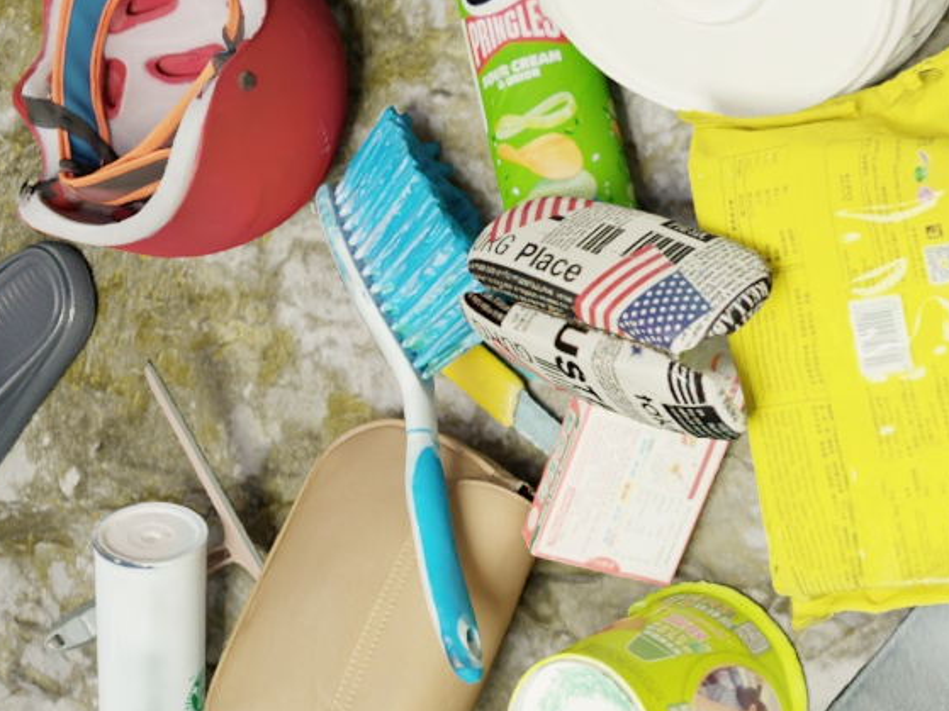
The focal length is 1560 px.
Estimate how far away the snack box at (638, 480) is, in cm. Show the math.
Edges: (543, 473), (700, 517)
Physical size ≈ 8.0 cm
Size in pixels = √((700 − 543)² + (517 − 473)²) = 163 px
Depth = focal length × physical size ÷ size in pixels = 1560 × 8.0 ÷ 163 = 76.6 cm
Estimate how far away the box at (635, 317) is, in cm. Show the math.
Edges: (461, 301), (744, 392)
Physical size ≈ 13.3 cm
Size in pixels = √((744 − 461)² + (392 − 301)²) = 297 px
Depth = focal length × physical size ÷ size in pixels = 1560 × 13.3 ÷ 297 = 69.9 cm
